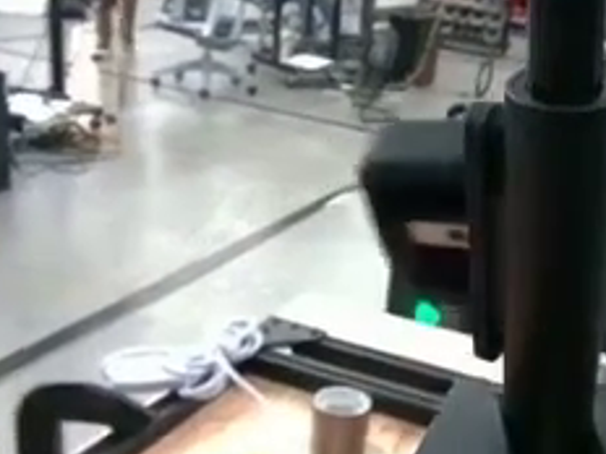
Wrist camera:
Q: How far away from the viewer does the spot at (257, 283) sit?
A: approximately 3.15 m
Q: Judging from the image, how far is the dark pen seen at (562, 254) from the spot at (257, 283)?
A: approximately 3.09 m
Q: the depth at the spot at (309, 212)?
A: approximately 3.88 m
